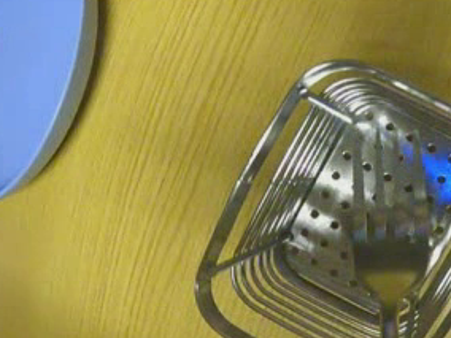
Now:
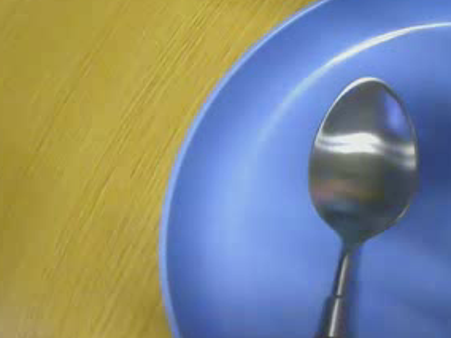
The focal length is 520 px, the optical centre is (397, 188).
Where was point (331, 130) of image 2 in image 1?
out of view
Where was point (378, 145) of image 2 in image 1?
out of view
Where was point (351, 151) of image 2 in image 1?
out of view
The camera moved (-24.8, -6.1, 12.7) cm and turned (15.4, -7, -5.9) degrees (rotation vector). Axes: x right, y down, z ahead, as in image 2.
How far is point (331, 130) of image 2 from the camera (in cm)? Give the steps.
Match in image 1: out of view, so can't triangulate
Estimated depth ≈ 19.2 cm
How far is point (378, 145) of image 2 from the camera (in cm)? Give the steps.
Match in image 1: out of view, so can't triangulate
Estimated depth ≈ 18.8 cm
